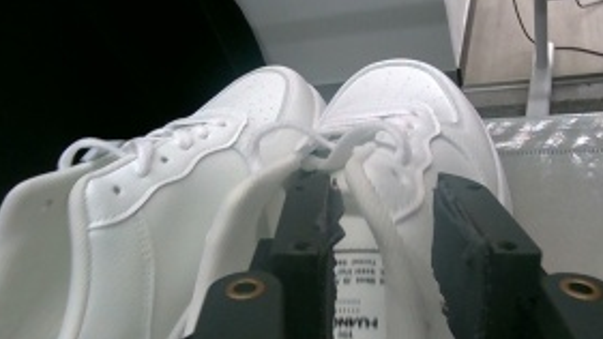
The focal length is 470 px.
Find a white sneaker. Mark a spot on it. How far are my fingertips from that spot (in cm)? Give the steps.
Where the fingertips would meet: at (381, 213), depth ≈ 11.2 cm
White sneaker: at (84, 286), depth ≈ 16.7 cm
Forward = object depth − fingertip depth = 16.7 − 11.2 = 5.5 cm
Right of the fingertips ≈ -10.2 cm
Down from the fingertips ≈ 3.0 cm
Straight-line distance = √(forward² + right² + down²) = √(5.5² + (-10.2)² + 3.0²) = 12.0 cm
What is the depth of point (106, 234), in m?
0.172
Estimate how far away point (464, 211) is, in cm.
9.3
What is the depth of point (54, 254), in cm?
20.8
